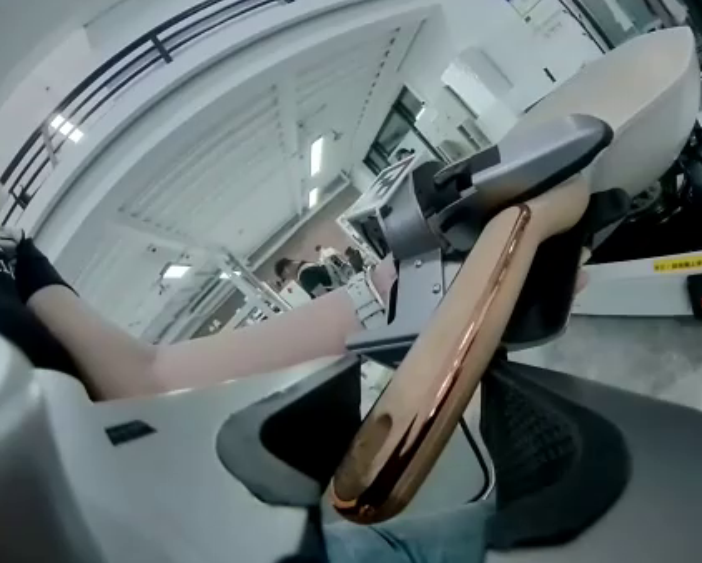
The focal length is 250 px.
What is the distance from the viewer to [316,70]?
2182 millimetres

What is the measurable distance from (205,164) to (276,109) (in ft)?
3.060

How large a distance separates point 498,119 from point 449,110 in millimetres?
618

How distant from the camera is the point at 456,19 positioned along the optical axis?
1614mm

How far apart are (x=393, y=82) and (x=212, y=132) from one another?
272.1 cm

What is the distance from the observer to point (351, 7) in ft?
4.863

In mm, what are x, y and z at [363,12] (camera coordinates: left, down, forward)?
(67, -2320, 1502)

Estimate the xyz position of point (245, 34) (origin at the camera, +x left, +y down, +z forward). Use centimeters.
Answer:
(90.8, -169.5, 132.6)

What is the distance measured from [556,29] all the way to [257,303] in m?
3.217

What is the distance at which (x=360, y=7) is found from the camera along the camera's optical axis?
1492 millimetres

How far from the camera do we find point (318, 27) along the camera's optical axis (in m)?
1.470

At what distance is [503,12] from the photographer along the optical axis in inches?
48.02

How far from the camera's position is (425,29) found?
1.979 meters

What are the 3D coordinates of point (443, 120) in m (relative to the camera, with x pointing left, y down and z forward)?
(-1.032, -1.931, 2.489)

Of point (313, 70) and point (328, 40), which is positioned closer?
point (328, 40)

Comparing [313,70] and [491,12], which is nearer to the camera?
[491,12]

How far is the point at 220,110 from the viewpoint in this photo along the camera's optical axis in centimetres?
156.1

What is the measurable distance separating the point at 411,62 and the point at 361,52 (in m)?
0.772

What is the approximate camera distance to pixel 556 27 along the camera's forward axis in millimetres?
979

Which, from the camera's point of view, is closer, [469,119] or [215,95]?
[215,95]

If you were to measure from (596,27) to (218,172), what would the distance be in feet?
13.354
